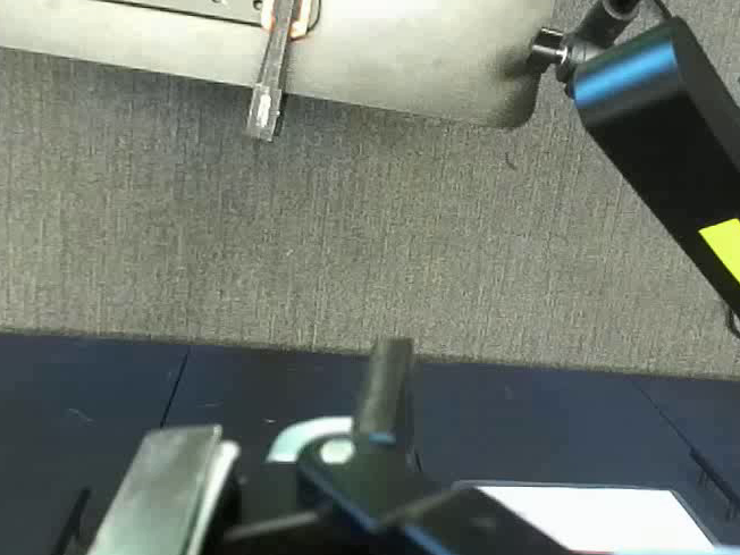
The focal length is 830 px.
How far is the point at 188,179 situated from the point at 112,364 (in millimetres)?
310

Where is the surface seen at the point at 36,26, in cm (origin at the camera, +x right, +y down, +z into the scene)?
(-21.0, -16.1, 57.5)

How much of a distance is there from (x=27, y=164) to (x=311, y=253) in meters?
0.440

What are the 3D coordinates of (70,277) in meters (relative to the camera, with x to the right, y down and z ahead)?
(-0.467, 0.000, 1.413)

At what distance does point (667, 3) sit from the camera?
4.243ft

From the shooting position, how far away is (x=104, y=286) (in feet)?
4.654

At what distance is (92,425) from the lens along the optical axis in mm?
1073

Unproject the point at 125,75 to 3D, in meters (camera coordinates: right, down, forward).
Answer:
(-0.359, -0.303, 1.323)

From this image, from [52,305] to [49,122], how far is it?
293 millimetres

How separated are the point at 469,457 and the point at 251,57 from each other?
0.646 metres

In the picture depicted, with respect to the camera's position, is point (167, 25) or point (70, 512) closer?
point (167, 25)

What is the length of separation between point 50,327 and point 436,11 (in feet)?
3.493

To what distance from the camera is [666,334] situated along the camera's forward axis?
4.842ft

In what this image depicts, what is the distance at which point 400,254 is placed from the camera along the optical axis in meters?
1.418

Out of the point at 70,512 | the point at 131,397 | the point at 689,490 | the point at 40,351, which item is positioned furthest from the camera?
the point at 40,351

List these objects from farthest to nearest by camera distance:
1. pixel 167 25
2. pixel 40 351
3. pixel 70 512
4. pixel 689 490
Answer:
pixel 40 351 > pixel 689 490 > pixel 70 512 > pixel 167 25

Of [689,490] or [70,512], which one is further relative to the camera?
[689,490]

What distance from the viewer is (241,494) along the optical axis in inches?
4.50

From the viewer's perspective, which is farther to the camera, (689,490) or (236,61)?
(689,490)

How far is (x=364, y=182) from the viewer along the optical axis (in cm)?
137.9

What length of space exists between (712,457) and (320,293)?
68.5 centimetres

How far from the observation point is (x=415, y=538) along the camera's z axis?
8.9cm

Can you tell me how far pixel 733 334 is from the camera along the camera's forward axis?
58.29 inches
